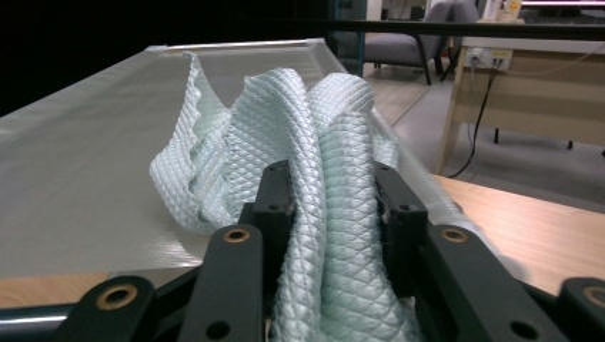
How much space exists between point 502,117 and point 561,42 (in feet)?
1.104

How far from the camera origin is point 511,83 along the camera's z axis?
51.34 inches

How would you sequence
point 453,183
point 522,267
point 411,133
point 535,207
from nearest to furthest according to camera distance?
point 522,267
point 535,207
point 453,183
point 411,133

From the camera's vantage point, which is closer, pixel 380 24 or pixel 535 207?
pixel 535 207

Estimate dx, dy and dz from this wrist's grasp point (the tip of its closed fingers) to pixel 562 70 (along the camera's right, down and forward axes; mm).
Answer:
(1013, -399, 1093)

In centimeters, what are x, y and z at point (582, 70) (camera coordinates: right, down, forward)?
(107.3, -38.3, 117.7)

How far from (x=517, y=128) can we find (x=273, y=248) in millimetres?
1627

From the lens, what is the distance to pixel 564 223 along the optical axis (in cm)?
39.4

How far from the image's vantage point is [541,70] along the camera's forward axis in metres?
1.237

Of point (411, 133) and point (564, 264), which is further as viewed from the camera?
point (411, 133)

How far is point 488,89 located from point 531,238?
3.961 ft

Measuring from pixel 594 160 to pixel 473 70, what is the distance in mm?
1088

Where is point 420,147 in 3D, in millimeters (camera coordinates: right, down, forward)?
(740, -145, 1939)

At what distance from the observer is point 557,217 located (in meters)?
0.403

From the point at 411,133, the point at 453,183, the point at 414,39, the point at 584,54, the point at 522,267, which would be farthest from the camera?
the point at 414,39

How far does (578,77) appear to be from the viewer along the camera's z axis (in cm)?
119.3

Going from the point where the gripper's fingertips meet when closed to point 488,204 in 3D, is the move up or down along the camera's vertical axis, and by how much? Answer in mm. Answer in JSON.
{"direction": "down", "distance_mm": 41}

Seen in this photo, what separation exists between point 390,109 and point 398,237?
2627mm

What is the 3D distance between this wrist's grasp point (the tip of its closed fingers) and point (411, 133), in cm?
216.3

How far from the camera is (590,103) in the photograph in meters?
1.208

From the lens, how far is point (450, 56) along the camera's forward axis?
348.4 cm

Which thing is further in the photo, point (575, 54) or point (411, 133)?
point (411, 133)

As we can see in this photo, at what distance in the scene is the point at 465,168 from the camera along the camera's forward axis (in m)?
1.723

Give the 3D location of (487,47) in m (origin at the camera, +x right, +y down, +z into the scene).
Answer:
(0.775, -0.515, 1.287)

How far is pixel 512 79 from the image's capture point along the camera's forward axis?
1296 millimetres

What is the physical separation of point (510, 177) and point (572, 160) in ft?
1.593
